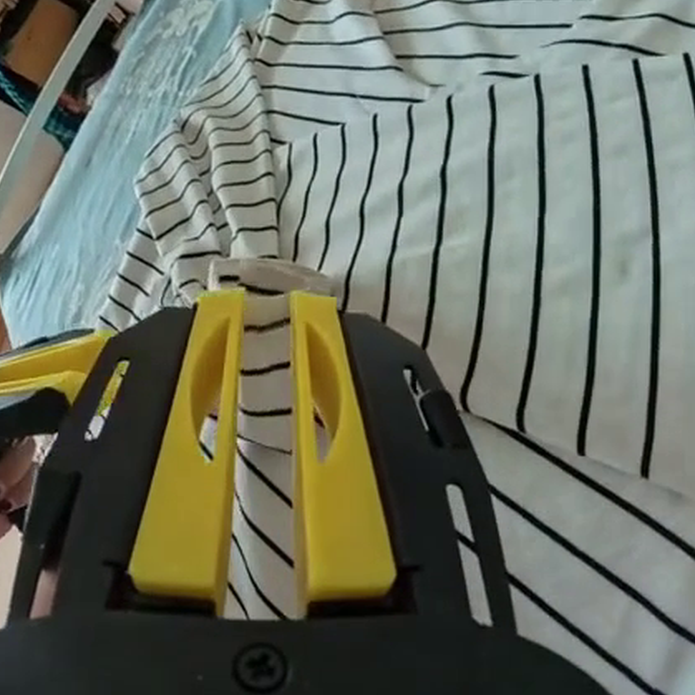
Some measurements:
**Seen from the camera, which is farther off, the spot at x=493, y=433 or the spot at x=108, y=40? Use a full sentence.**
Looking at the spot at x=493, y=433 and the spot at x=108, y=40, the one further back is the spot at x=108, y=40.

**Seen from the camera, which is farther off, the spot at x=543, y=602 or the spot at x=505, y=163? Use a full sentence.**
Looking at the spot at x=543, y=602 and the spot at x=505, y=163, the one further back is the spot at x=505, y=163.

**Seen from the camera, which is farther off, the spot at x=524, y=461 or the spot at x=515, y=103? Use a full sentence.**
Looking at the spot at x=524, y=461 and the spot at x=515, y=103, the one further back is the spot at x=515, y=103.

